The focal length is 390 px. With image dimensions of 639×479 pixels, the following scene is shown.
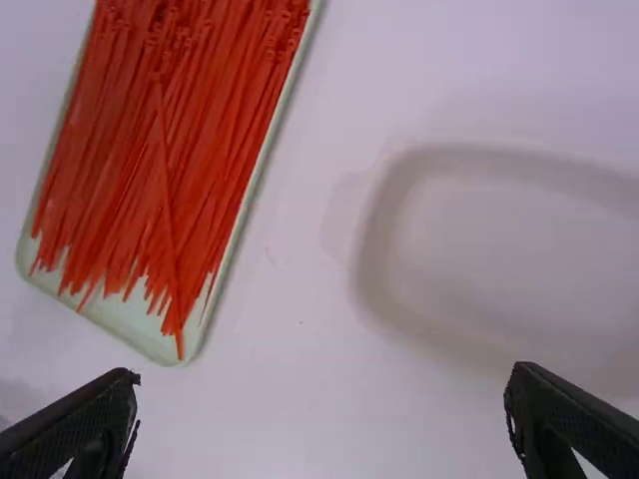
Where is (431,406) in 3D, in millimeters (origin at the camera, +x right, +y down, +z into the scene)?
(78, 115, 275)

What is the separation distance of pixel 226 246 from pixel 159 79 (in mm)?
179

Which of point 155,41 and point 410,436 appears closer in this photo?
point 410,436

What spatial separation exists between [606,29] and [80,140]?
1.541 feet

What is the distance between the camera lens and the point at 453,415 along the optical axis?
0.885 feet

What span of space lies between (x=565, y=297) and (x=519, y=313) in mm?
29

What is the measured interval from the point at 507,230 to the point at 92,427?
259 mm

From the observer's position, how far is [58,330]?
414 millimetres

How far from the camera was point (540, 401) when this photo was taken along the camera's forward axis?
0.081 metres

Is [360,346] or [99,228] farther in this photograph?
[99,228]

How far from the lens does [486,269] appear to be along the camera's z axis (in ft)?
0.879

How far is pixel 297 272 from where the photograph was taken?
321 mm

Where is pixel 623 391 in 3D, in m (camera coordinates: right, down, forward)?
(0.182, 0.089, 0.234)

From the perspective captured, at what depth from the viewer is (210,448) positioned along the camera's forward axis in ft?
1.105

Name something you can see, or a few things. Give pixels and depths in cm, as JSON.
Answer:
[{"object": "white dish", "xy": [489, 249], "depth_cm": 26.8}, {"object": "pale green tray", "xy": [130, 324], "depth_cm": 37.6}]

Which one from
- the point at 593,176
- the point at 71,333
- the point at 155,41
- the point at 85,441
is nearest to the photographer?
the point at 85,441

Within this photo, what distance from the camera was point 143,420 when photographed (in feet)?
1.196

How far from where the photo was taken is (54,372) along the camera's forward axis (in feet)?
1.349
